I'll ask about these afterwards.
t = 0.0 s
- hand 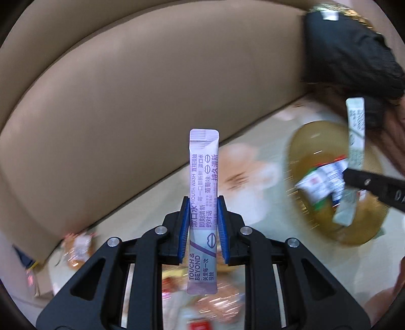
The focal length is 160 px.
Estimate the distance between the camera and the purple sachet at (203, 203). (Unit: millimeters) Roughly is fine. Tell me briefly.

The purple sachet at (203, 203) sits 115 mm from the camera.

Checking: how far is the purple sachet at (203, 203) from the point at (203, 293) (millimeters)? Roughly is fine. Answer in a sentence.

From the purple sachet at (203, 203) to the point at (203, 293) it is 77 mm.

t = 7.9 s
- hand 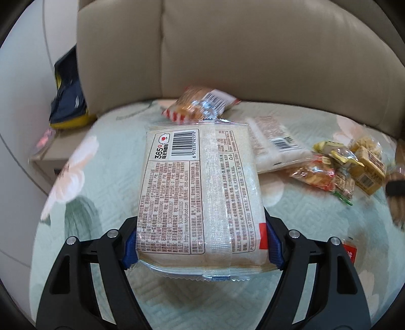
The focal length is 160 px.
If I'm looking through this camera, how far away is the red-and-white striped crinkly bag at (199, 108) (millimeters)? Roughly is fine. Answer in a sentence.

The scene depth at the red-and-white striped crinkly bag at (199, 108) is 253 mm.

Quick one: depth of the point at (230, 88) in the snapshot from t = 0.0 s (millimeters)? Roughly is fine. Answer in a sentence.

The point at (230, 88) in the snapshot from t = 0.0 s is at a depth of 292 mm.

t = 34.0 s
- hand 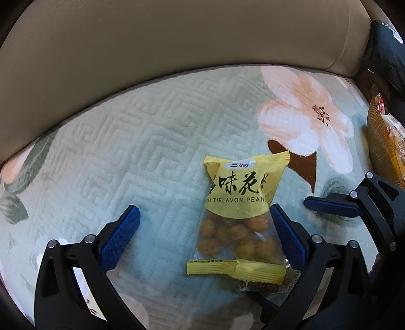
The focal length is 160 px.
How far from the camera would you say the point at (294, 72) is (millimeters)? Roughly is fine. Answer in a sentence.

The point at (294, 72) appears at a camera distance of 186 mm.

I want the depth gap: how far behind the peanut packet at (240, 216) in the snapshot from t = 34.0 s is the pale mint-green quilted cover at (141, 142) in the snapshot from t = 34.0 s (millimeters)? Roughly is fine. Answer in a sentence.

The front-to-back separation from the peanut packet at (240, 216) in the snapshot from t = 34.0 s back to the pale mint-green quilted cover at (141, 142) in the snapshot from t = 34.0 s is 34 mm.

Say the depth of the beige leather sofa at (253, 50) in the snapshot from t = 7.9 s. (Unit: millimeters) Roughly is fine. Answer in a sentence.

The range from the camera to the beige leather sofa at (253, 50) in the snapshot from t = 7.9 s is 248 mm.

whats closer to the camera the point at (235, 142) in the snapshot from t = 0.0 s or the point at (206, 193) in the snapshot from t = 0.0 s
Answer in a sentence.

Checking the point at (235, 142) in the snapshot from t = 0.0 s against the point at (206, 193) in the snapshot from t = 0.0 s, the one with less depth is the point at (206, 193) in the snapshot from t = 0.0 s.

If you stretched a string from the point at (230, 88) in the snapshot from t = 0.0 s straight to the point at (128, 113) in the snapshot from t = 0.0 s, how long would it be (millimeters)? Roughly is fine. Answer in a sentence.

Measured in 3D, the distance from the point at (230, 88) in the snapshot from t = 0.0 s to the point at (128, 113) in the snapshot from t = 0.0 s is 206 mm.

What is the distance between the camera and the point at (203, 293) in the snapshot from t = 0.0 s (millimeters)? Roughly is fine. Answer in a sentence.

The scene depth at the point at (203, 293) in the snapshot from t = 0.0 s is 93 mm.

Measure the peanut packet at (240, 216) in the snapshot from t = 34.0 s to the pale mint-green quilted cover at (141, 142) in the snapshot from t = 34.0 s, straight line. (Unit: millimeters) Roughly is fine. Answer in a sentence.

The actual distance between the peanut packet at (240, 216) in the snapshot from t = 34.0 s and the pale mint-green quilted cover at (141, 142) in the snapshot from t = 34.0 s is close to 92 mm.

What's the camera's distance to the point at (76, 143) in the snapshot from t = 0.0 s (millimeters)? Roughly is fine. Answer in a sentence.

The point at (76, 143) in the snapshot from t = 0.0 s sits 213 mm from the camera.

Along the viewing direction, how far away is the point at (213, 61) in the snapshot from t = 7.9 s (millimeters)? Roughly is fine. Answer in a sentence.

Seen from the camera, the point at (213, 61) in the snapshot from t = 7.9 s lies at a depth of 280 mm.

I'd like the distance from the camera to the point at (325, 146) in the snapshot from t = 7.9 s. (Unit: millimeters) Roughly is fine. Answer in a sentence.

Relative to the camera, the point at (325, 146) in the snapshot from t = 7.9 s sits at a depth of 190 mm.

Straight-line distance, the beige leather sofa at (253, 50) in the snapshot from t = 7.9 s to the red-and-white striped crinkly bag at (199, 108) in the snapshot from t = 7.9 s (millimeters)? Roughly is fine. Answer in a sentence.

distance from the beige leather sofa at (253, 50) in the snapshot from t = 7.9 s to the red-and-white striped crinkly bag at (199, 108) in the snapshot from t = 7.9 s is roughly 179 mm

